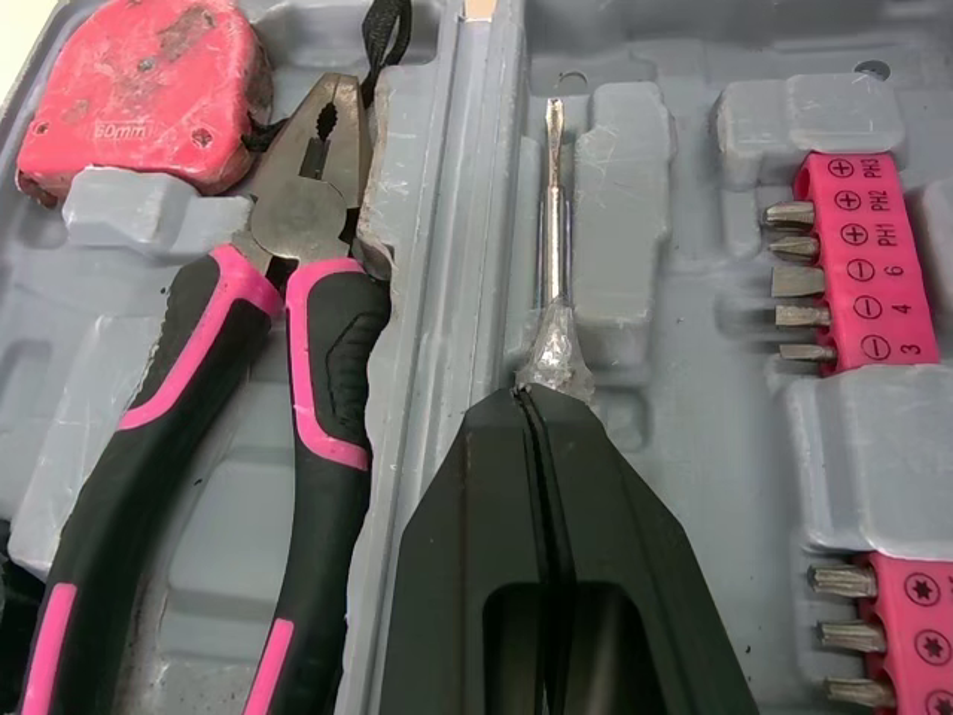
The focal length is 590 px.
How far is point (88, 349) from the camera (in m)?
0.125
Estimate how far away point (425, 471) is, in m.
0.100
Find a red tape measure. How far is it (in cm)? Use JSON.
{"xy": [142, 105], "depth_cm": 14.3}
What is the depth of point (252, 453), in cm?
11.2
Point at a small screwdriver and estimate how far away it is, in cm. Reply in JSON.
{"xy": [554, 209], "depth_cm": 12.0}
